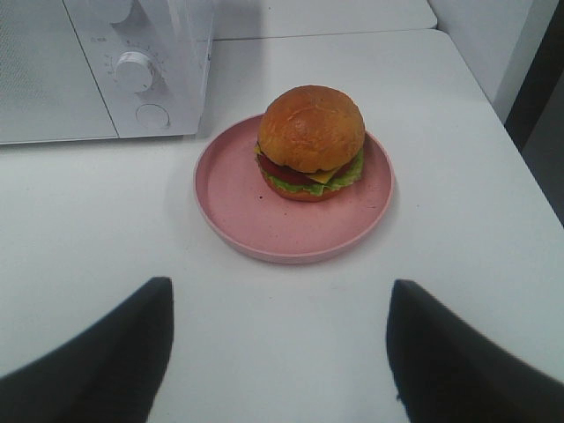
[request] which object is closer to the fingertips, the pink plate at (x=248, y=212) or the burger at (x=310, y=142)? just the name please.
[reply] burger
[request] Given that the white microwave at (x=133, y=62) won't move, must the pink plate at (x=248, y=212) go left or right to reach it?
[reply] left
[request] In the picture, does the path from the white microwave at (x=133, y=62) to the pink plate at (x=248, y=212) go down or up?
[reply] down
